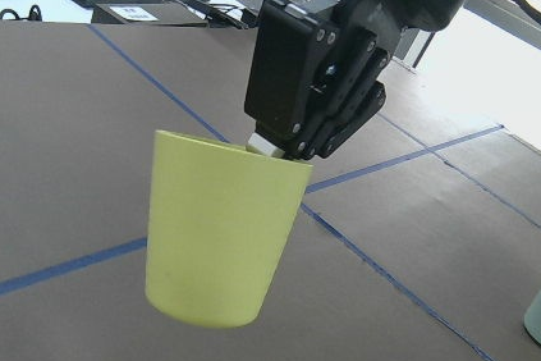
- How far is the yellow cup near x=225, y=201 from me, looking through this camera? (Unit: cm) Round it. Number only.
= 28
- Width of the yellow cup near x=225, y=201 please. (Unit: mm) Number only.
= 71
